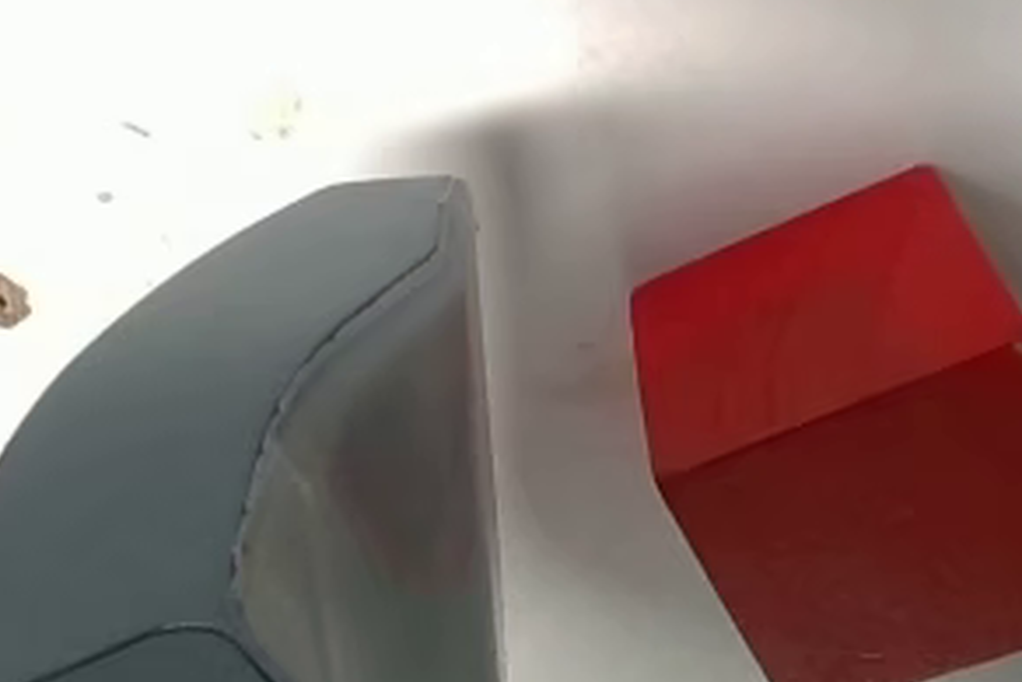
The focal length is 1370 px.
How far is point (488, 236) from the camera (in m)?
0.170
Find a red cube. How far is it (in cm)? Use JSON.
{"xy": [869, 438], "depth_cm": 13.6}
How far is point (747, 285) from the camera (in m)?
0.160
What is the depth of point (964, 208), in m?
0.165
